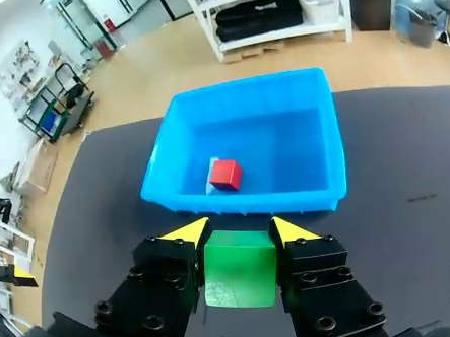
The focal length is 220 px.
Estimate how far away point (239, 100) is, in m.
0.306
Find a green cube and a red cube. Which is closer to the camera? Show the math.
Green cube: at (240, 257), depth ≈ 8.5 cm
Red cube: at (226, 171), depth ≈ 26.1 cm
Depths: 8.5 < 26.1
Closer to the camera: green cube
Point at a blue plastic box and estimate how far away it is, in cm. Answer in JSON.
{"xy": [273, 123], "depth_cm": 31.6}
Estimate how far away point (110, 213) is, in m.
0.327
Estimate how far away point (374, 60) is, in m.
1.250
